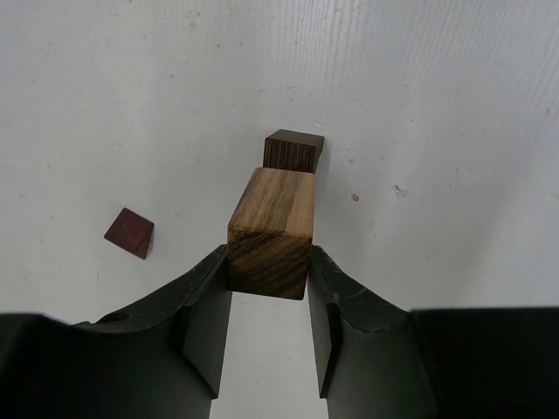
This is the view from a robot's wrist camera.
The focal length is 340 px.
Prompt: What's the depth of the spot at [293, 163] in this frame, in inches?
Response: That's 7.6in.

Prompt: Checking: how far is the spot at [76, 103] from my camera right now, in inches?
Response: Approximately 9.8in.

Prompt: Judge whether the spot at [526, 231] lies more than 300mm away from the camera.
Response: no

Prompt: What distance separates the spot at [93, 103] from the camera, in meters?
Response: It's 0.246m away.

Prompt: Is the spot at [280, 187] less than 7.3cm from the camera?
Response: no

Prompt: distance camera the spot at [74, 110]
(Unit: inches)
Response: The spot at [74, 110] sits about 10.0in away.

